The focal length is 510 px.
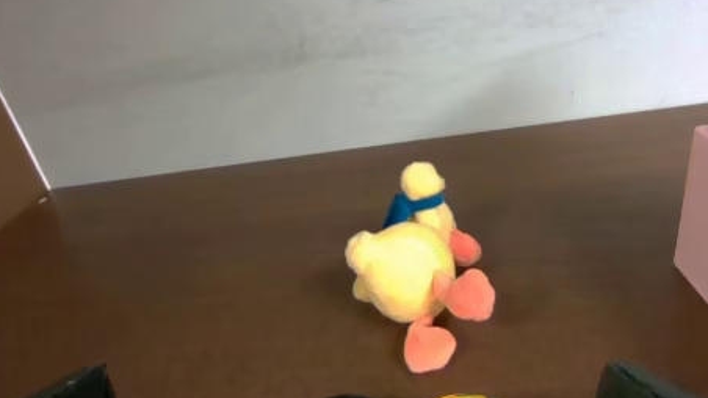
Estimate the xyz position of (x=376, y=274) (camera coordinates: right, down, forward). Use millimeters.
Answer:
(15, 49, 328)

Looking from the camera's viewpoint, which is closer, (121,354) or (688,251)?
(688,251)

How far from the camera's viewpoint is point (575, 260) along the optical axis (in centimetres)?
37.5

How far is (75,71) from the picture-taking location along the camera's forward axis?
2.107 feet

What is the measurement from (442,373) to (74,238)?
0.460 meters

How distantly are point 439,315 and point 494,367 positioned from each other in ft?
0.192

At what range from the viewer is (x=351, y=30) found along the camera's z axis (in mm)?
579

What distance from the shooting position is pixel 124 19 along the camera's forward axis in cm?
60.4

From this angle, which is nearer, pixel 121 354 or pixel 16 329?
pixel 121 354

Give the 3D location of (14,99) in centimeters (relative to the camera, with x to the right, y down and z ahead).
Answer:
(-44.6, -13.1, 67.1)

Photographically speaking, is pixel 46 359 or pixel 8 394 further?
pixel 46 359

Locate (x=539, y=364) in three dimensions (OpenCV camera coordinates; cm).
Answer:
(11.1, 9.9, 30.0)

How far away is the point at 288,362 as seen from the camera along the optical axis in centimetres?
34.1

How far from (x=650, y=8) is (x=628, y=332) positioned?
388mm

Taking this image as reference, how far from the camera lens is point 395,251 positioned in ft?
1.075

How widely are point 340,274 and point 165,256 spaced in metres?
0.194

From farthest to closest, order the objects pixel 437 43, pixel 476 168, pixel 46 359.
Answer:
1. pixel 437 43
2. pixel 476 168
3. pixel 46 359

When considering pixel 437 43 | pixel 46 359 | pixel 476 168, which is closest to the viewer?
pixel 46 359

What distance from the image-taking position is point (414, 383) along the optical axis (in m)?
0.306

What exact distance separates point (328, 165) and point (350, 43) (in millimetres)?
143

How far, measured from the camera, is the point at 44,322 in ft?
1.446

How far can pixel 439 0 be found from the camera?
1.811ft

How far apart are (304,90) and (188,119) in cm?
15.9
